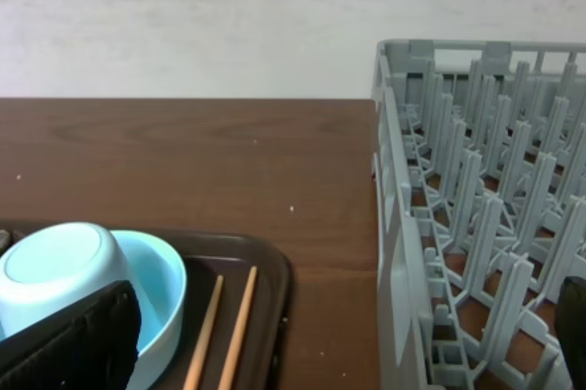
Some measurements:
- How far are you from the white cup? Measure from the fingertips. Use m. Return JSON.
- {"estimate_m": 0.182}
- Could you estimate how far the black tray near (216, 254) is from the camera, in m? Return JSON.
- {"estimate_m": 0.340}
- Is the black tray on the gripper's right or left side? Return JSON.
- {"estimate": "left"}
